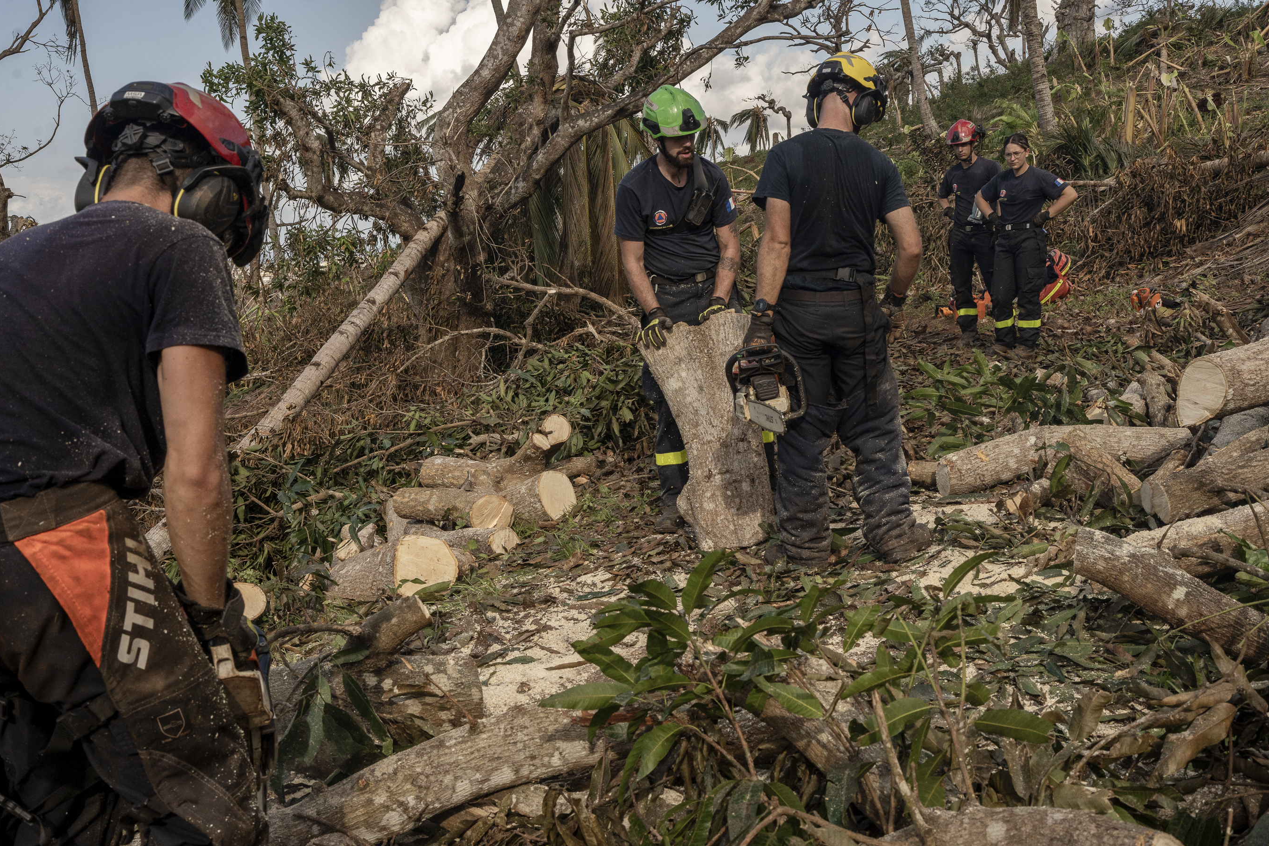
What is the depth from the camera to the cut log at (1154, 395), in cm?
522.3
